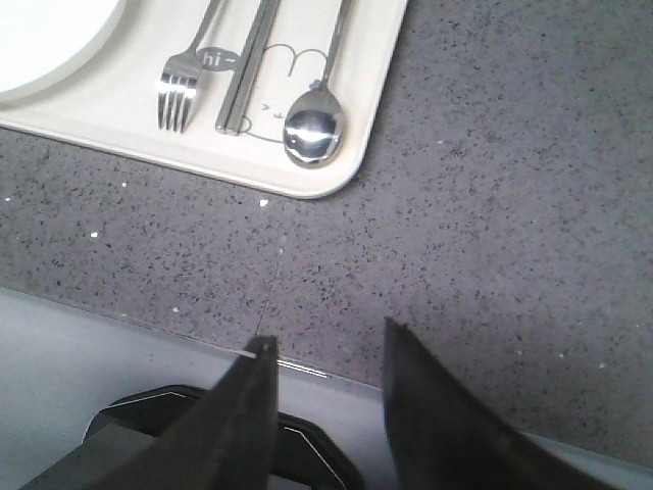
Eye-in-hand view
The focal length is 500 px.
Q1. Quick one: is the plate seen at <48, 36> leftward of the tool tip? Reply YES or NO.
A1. YES

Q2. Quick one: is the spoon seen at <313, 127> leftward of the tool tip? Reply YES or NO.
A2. YES

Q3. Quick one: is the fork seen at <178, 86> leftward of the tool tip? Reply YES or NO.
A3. YES

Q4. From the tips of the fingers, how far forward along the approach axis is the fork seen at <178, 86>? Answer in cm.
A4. Looks like 23.6 centimeters.

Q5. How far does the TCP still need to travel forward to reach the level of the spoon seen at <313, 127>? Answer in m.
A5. That'd be 0.208 meters.

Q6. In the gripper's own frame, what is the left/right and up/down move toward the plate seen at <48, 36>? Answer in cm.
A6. It's 19.4 centimeters left and 7.5 centimeters up in the gripper's frame.

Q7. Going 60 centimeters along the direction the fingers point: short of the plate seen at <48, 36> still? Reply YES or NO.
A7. NO

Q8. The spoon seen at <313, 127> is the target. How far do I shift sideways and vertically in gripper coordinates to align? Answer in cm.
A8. You'd move 1.0 centimeters left and 2.5 centimeters up.

